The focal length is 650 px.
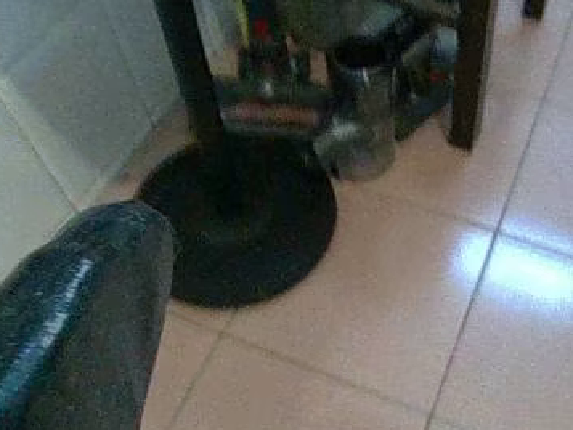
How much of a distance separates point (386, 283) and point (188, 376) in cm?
27.4

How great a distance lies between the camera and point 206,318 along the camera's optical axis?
86.6 centimetres

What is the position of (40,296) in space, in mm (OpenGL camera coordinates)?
(-25, -8, -72)

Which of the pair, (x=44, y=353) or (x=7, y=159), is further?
(x=7, y=159)

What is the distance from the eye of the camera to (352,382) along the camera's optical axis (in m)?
0.79

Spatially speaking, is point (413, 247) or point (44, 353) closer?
point (44, 353)

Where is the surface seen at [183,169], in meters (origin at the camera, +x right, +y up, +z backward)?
(-0.144, 0.067, -0.972)

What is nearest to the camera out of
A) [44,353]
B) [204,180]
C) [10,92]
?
[44,353]

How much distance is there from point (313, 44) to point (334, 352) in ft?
1.61

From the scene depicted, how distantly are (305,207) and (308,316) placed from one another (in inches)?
6.10

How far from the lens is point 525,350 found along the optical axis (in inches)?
30.68

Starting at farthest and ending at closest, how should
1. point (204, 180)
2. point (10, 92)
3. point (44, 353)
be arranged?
point (204, 180) > point (10, 92) > point (44, 353)

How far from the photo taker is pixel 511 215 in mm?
880

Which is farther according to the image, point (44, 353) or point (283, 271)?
point (283, 271)

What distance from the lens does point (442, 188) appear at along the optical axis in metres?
0.92

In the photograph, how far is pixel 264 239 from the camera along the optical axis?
35.14 inches

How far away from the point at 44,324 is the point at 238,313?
2.640ft

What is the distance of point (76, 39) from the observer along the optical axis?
83.4cm

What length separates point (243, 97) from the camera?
99.7 centimetres

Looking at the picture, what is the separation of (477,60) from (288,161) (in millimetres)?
303

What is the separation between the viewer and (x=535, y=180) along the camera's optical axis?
2.967 feet

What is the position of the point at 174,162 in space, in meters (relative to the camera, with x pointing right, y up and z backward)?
(-0.160, 0.077, -0.983)

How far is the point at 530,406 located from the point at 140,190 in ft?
1.97
